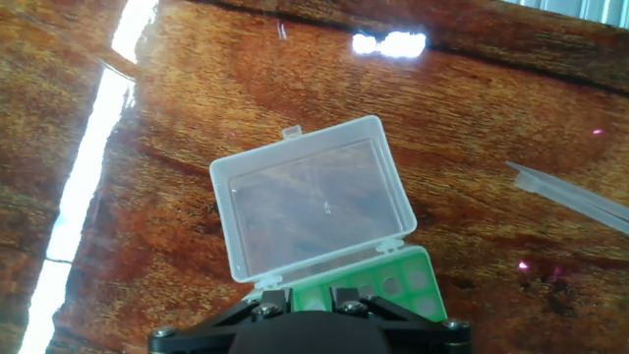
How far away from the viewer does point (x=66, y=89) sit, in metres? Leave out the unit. 0.422
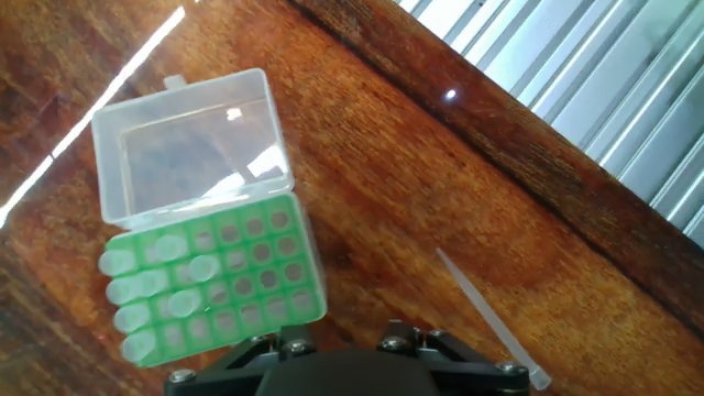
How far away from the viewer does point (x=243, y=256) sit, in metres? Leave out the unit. 0.318
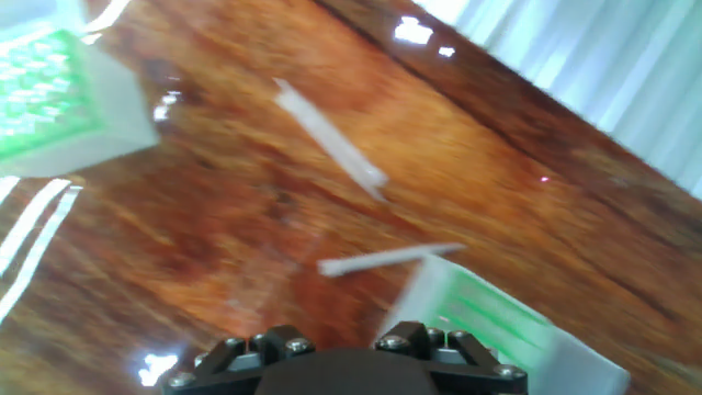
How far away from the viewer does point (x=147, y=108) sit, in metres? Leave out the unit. 0.522
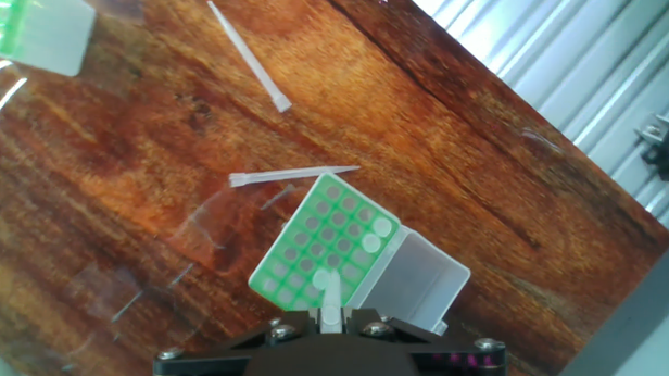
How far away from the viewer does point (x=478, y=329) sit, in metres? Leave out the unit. 0.588
